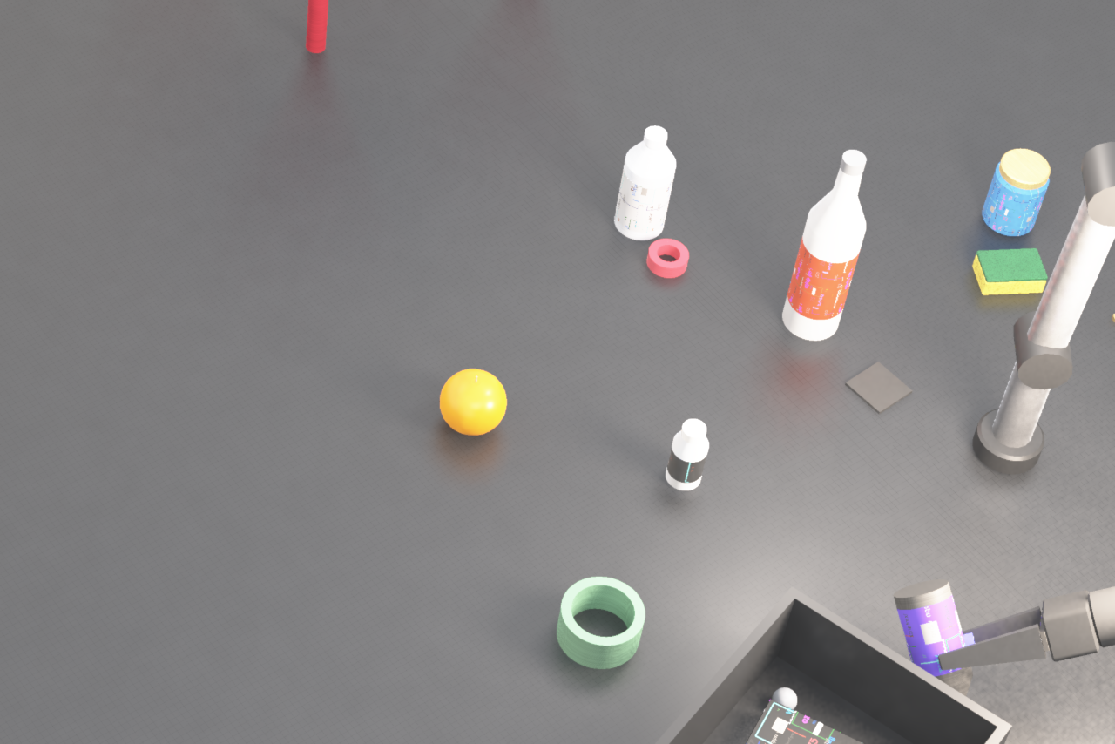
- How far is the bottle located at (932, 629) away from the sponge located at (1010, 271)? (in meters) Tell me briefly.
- Roughly 0.72 metres.
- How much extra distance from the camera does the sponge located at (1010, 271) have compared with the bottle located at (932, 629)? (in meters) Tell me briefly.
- It's 0.54 metres farther away.
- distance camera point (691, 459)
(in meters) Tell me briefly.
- I'd estimate 3.33 metres.
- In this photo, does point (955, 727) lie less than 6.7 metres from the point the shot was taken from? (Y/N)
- Y
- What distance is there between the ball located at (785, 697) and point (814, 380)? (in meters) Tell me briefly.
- I'd say 0.53 metres.
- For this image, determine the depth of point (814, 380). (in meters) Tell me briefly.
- 3.53 metres from the camera.
